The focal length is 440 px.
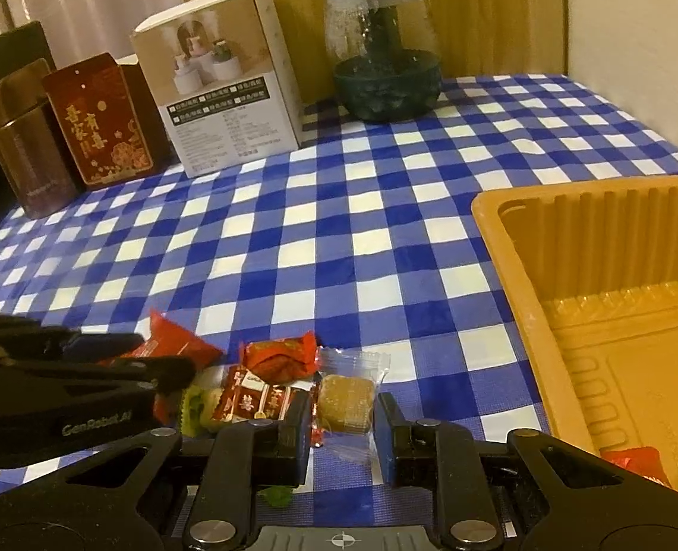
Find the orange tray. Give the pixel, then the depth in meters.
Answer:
(516, 266), 0.179 meters

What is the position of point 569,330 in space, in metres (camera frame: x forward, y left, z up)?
(0.224, -0.129, -0.030)

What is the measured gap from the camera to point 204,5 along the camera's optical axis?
356mm

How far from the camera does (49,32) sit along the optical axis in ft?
3.63

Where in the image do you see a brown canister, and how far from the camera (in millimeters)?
(23, 135), 429 millimeters

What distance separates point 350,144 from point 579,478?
1.377 ft

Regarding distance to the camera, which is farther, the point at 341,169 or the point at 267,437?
the point at 341,169

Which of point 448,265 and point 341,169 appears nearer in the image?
point 448,265

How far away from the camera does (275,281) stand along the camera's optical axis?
0.30m

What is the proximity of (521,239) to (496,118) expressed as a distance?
281mm

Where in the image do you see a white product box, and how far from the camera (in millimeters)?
(225,88), 411 millimeters

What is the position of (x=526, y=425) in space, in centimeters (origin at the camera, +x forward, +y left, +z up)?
(18.9, -8.9, -7.0)

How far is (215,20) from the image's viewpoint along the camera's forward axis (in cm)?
36.3

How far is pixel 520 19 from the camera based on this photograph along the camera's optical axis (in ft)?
1.64

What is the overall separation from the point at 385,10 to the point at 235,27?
5.89 inches

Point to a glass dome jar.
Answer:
(382, 58)

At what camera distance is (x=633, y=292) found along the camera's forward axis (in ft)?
0.76

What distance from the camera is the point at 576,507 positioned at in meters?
0.06

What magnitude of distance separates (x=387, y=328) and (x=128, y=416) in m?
0.15

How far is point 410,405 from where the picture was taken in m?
0.21

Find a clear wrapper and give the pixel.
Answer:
(347,400)

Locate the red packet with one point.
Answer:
[180,346]
